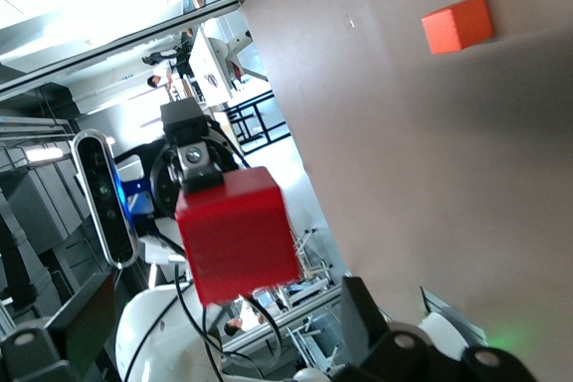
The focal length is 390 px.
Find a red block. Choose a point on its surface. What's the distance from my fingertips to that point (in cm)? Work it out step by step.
Where the fingertips would meet: pixel (231, 285), depth ≈ 16.4 cm
Red block: pixel (461, 24), depth ≈ 42.3 cm
Forward = object depth - fingertip depth = 42.3 - 16.4 = 25.9 cm
Right of the fingertips ≈ 23.7 cm
Down from the fingertips ≈ -19.3 cm
Total distance = √(forward² + right² + down²) = √(25.9² + 23.7² + (-19.3)²) = 40.1 cm
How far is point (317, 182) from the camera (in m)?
1.319
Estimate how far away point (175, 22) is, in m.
1.264
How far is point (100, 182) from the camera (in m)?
0.314
